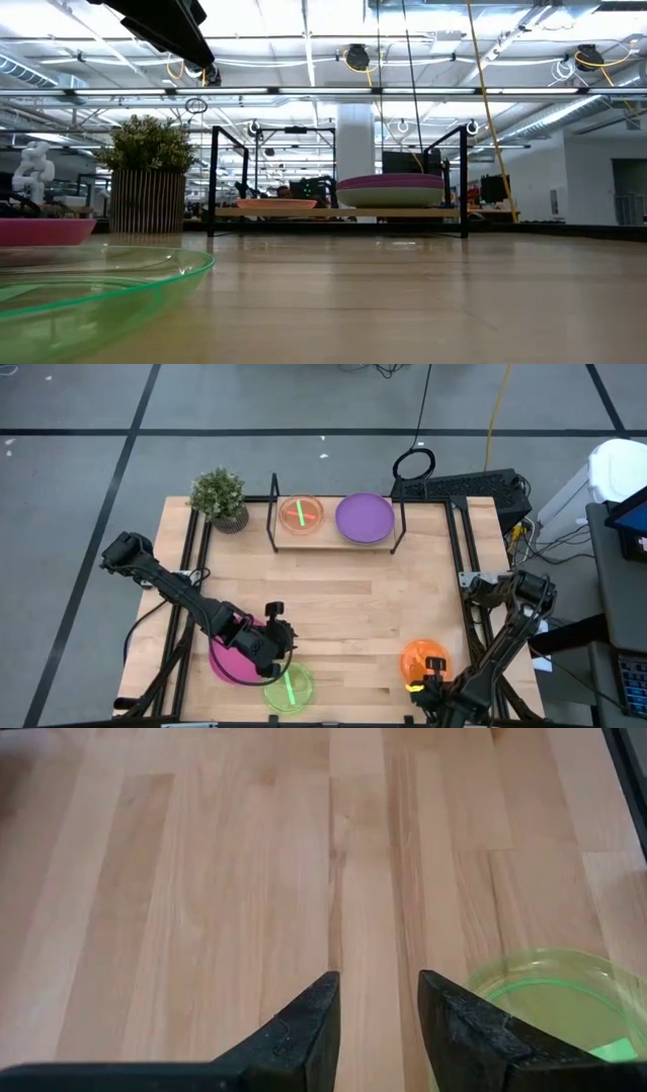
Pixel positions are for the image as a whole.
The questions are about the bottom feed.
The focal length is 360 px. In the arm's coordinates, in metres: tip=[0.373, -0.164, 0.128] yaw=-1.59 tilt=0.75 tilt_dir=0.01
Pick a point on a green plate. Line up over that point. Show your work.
Green plate: pixel (544, 1015)
Where the gripper would land: (370, 1037)
Gap right in the image ≈ 0.110 m
Gap up in the image ≈ 0.011 m
Image right, in the arm's axes = (cos(yaw), sin(yaw)) = (cos(-1.59), sin(-1.59)) = (-0.019, -1.000)
Image up, in the arm's axes = (-sin(yaw), cos(yaw)) = (1.000, -0.019)
Move = gap right × image right + gap up × image up = 0.110 × (-0.019, -1.000) + 0.011 × (1.000, -0.019) = (0.009, -0.110) m
Target = tip + move = (0.373, -0.164) + (0.009, -0.110) = (0.382, -0.274) m
Distance to move = √(0.009² + (-0.110)²) = 0.110 m
Already lined up (within 0.02 m)? 0.110 ≥ 0.02, so no
